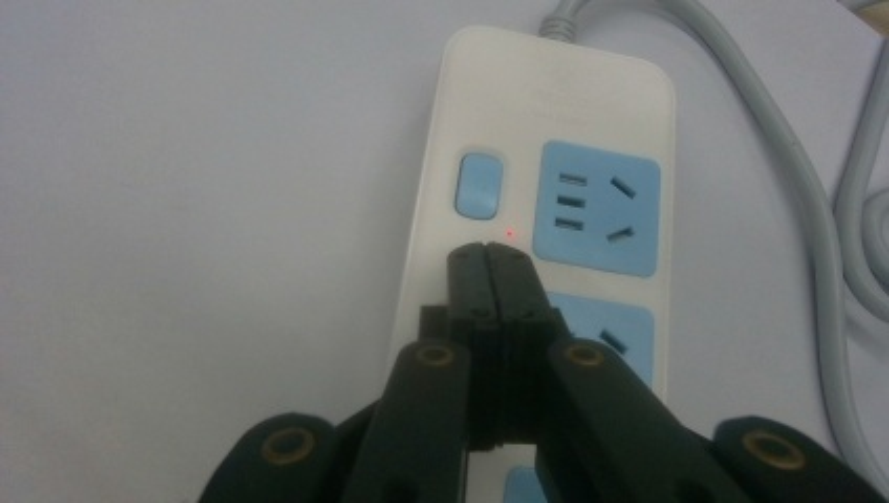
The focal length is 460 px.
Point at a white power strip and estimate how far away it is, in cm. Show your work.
Position in the image: (546, 166)
Opposite edges: (420, 190), (671, 225)
Size in the image = √((671 - 420)² + (225 - 190)²) = 253 px
Physical size ≈ 7.0 cm
Distance from the camera = focal length · physical size / size in the image = 460 · 7.0 / 253 = 12.7 cm
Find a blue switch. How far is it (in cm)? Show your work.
Position in the image: (476, 185)
Opposite edges: (475, 219), (482, 154)
Size in the image = √((482 - 475)² + (219 - 154)²) = 65 px
Physical size ≈ 1.8 cm
Distance from the camera = focal length · physical size / size in the image = 460 · 1.8 / 65 = 12.7 cm
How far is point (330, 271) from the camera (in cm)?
14.3
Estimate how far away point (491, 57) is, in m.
0.133
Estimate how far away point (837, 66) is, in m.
0.183
